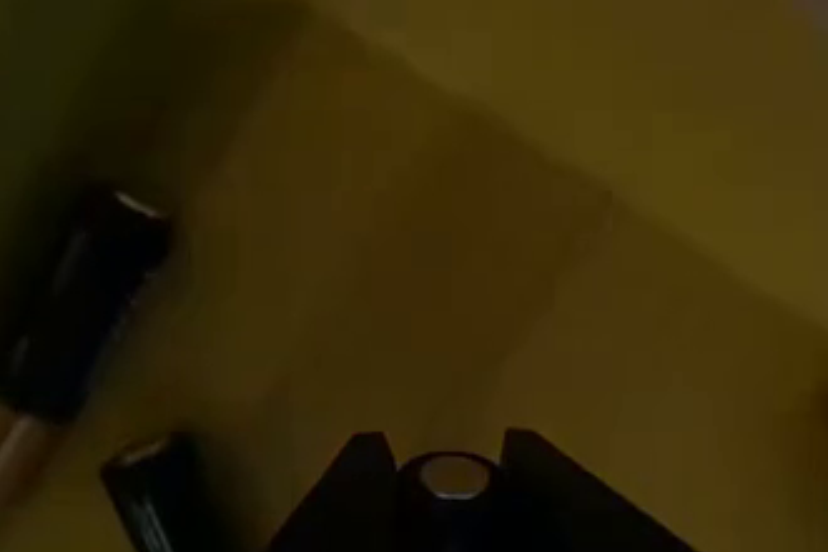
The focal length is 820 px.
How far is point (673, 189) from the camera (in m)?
0.115
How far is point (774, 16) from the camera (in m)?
0.110
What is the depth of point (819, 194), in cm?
11.4
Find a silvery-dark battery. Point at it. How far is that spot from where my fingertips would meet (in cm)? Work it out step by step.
Where the fingertips would meet: pixel (452, 471), depth ≈ 11.0 cm
Silvery-dark battery: pixel (151, 475), depth ≈ 12.0 cm
Forward = object depth - fingertip depth = 12.0 - 11.0 = 1.0 cm
Right of the fingertips ≈ -4.3 cm
Down from the fingertips ≈ 0.3 cm
Distance = sqrt(forward^2 + right^2 + down^2) = sqrt(1.0^2 + (-4.3)^2 + 0.3^2) = 4.4 cm
